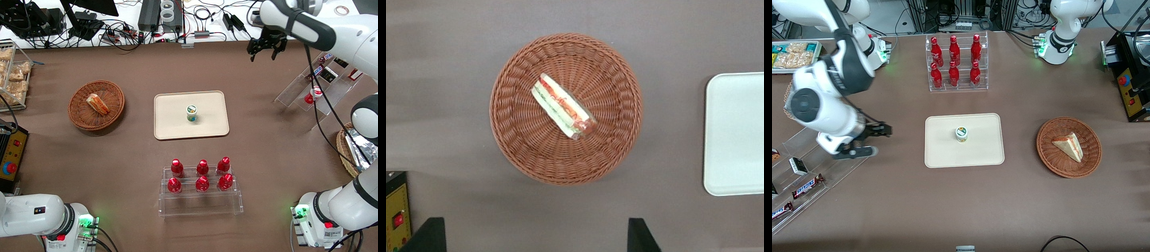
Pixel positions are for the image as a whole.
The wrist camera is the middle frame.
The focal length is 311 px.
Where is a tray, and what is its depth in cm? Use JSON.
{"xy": [752, 136], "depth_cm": 63.7}
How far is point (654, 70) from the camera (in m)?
0.615
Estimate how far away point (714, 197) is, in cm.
66.0
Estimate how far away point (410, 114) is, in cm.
61.8
